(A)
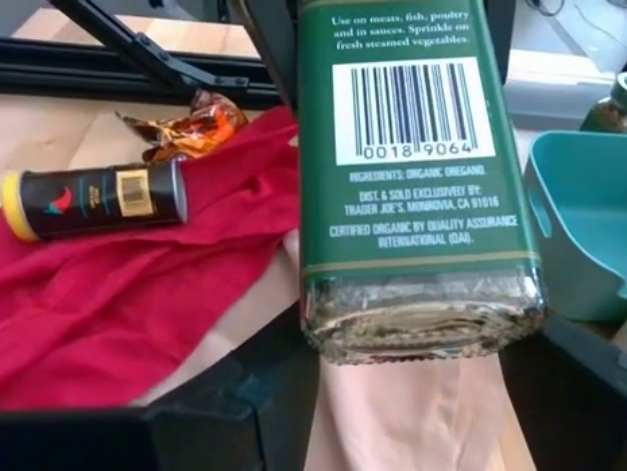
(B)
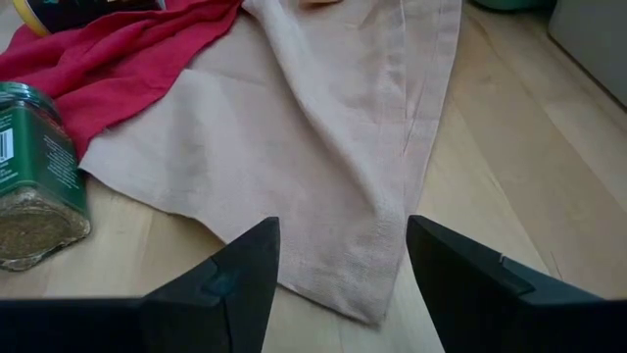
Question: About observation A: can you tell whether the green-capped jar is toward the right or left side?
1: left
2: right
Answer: 2

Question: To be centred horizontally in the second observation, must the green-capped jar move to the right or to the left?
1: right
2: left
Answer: 1

